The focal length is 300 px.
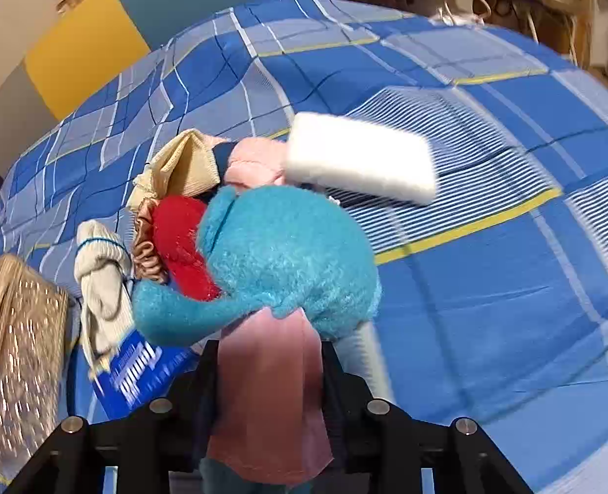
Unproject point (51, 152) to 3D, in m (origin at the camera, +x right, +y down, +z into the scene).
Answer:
(-0.561, -0.232, 0.487)

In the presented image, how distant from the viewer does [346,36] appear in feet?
1.150

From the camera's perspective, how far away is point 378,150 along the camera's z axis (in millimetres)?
182

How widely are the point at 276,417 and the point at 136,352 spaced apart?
112 millimetres

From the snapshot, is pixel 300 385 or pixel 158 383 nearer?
pixel 300 385

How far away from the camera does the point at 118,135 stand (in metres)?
0.486

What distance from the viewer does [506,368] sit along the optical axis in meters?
0.117

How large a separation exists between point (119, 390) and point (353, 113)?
282 mm

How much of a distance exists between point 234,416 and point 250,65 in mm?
385

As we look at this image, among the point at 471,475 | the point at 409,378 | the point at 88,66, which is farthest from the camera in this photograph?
the point at 88,66

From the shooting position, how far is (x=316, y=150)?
0.179 m

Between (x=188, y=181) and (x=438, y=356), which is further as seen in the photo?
(x=188, y=181)

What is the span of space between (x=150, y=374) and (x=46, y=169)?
615mm

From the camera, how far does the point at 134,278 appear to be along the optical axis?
0.730 ft

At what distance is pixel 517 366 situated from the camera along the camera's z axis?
0.378ft

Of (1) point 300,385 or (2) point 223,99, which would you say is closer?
(1) point 300,385

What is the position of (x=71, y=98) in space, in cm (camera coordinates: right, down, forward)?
(-68.7, -48.1, 64.0)

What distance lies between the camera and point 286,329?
0.094 m

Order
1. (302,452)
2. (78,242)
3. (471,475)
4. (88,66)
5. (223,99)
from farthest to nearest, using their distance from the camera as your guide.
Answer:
1. (88,66)
2. (223,99)
3. (78,242)
4. (302,452)
5. (471,475)

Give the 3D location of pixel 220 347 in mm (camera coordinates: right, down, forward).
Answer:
(-28, 34, 95)

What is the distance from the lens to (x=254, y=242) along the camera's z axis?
9.8 cm

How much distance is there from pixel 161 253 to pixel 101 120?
0.578 meters

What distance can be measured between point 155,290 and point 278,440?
0.062m
